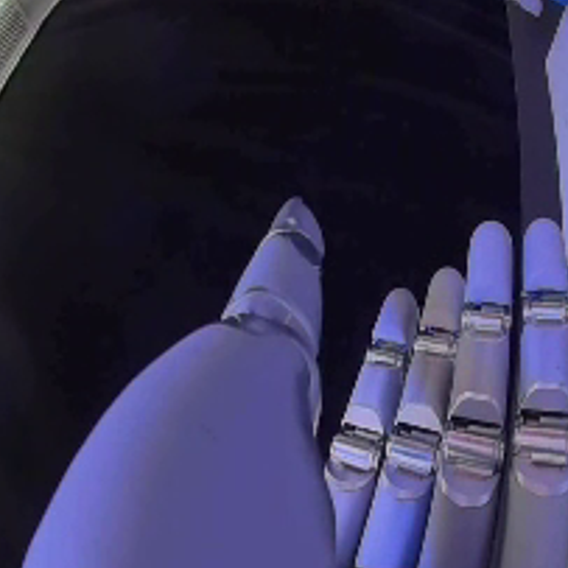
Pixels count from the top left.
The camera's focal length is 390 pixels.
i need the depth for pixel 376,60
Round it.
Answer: Roughly 75 centimeters.
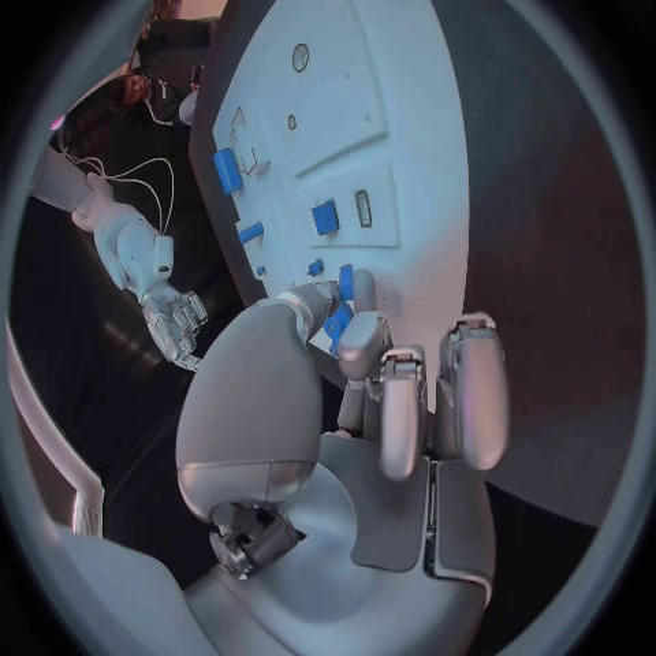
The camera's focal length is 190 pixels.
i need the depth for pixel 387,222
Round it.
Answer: Roughly 13 centimeters.
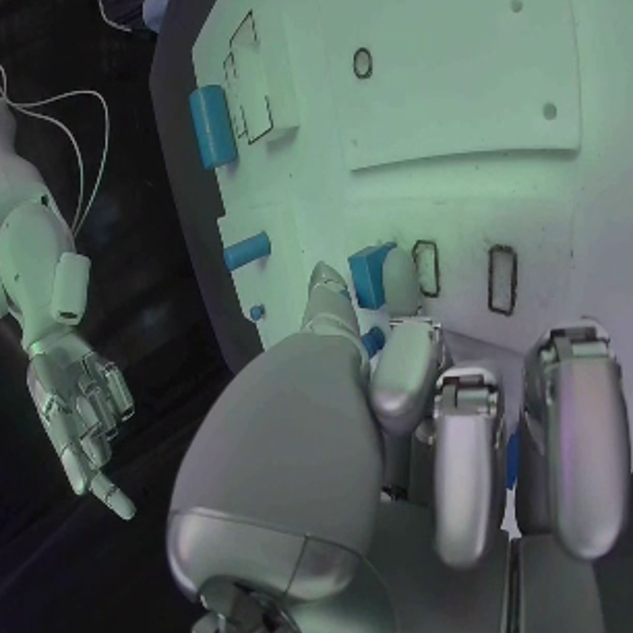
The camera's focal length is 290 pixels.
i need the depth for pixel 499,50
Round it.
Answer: Roughly 7 centimeters.
